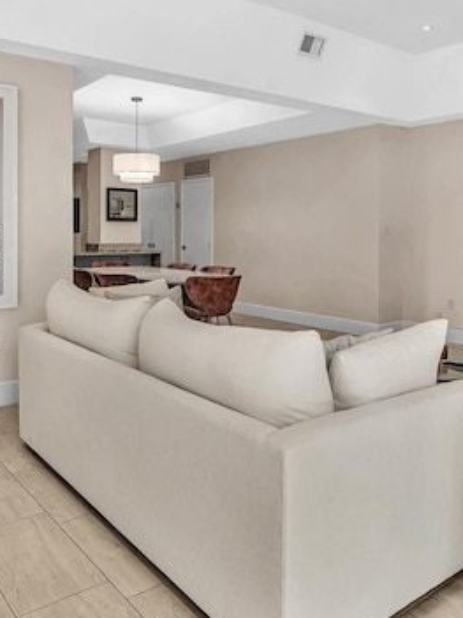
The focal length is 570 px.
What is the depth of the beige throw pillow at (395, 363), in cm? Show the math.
Edge pixels: (329, 374), (446, 340)
Actual size ≈ 40.1 cm
Size in pixels = √((446 − 329)² + (374 − 340)²) = 122 px
Distance from the camera = focal length × actual size / size in pixels = 570 × 40.1 / 122 = 187.4 cm
